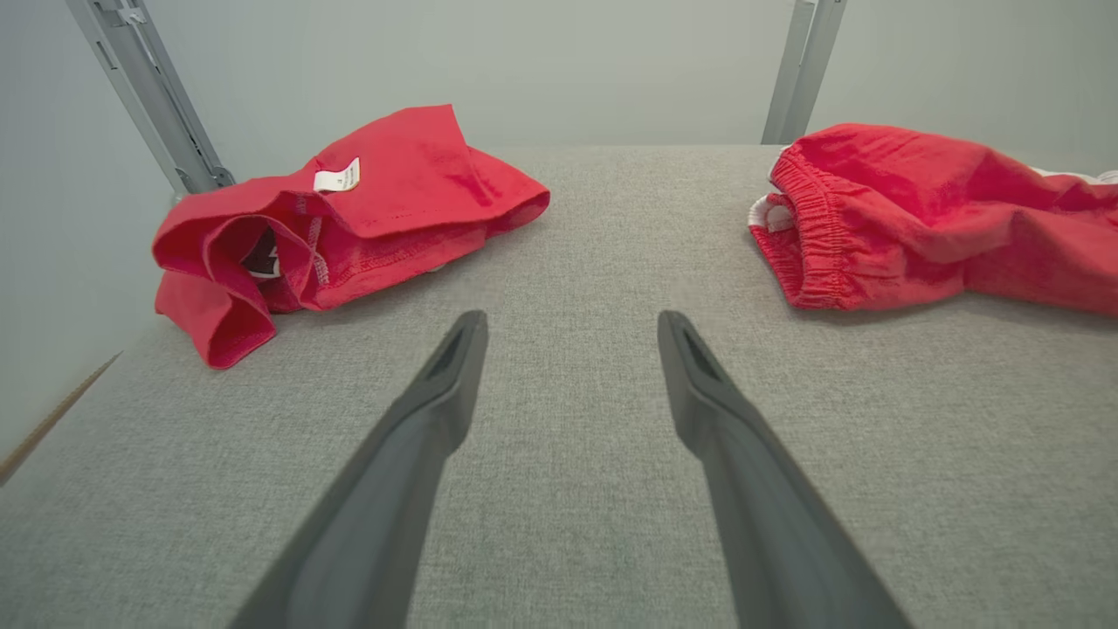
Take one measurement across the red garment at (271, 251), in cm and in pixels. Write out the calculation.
Actual size ≈ 21.7 cm
Endpoints: (155, 306), (482, 152)
Apparent size = √((482 - 155)² + (306 - 152)²) = 361 px
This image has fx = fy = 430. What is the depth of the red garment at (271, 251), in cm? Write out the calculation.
Depth = focal length × actual size / apparent size = 430 × 21.7 / 361 = 25.8 cm
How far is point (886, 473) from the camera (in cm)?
16.7
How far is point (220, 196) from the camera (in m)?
0.204
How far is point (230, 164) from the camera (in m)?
0.758
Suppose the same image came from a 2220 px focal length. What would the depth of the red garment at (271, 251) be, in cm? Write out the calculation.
Depth = focal length × actual size / apparent size = 2220 × 21.7 / 361 = 133.4 cm
